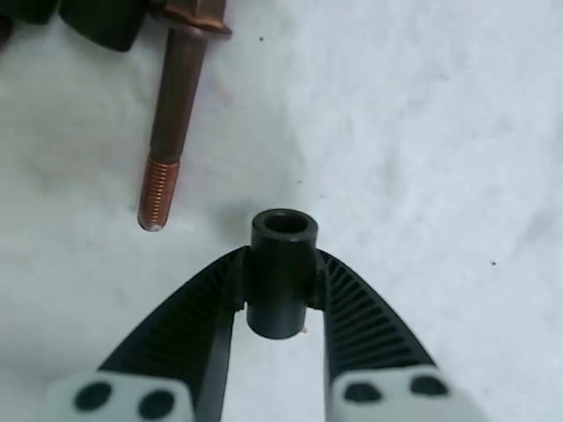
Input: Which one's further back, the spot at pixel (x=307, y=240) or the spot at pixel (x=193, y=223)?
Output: The spot at pixel (x=193, y=223) is the more distant one.
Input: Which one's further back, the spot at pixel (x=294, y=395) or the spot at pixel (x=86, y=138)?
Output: The spot at pixel (x=294, y=395) is the more distant one.
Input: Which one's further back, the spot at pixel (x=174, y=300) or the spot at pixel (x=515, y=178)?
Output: The spot at pixel (x=515, y=178) is the more distant one.
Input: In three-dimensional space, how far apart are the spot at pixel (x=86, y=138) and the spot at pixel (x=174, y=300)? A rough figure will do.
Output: Approximately 66 millimeters.
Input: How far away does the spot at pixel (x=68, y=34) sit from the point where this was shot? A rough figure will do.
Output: Looks like 118 millimeters.
